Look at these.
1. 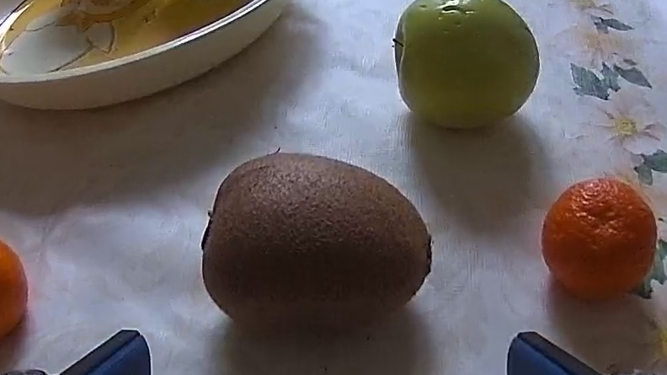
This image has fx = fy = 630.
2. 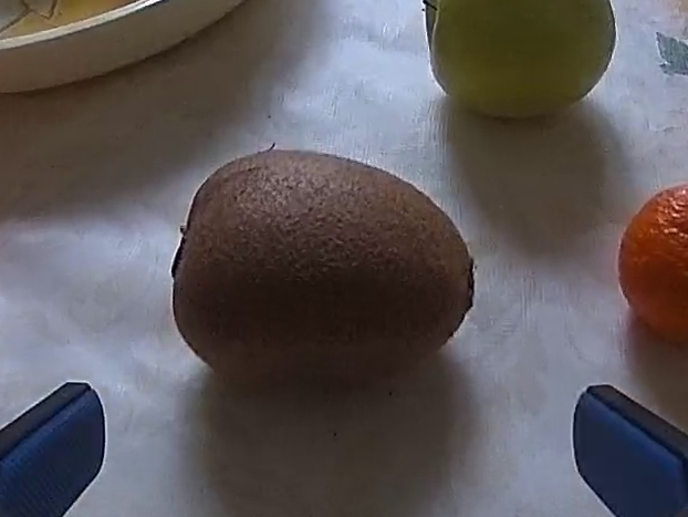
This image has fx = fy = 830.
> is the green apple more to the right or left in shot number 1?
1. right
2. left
1
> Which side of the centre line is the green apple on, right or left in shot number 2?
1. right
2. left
1
